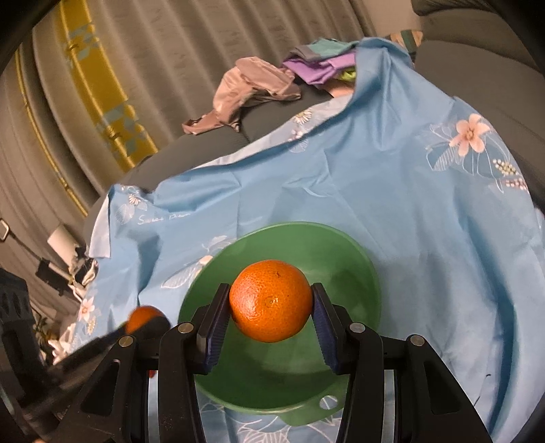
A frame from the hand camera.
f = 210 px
distance camera to the spot at (198, 270) (m) ... 0.331
the spot at (160, 245) depth (m) ... 0.506
the spot at (308, 60) depth value (m) ... 0.382
the spot at (192, 150) distance from lens (m) ... 0.544
camera-to-spot at (285, 93) distance (m) ... 0.454
camera-nearest of the spot at (441, 194) and the spot at (344, 235) ... spot at (344, 235)
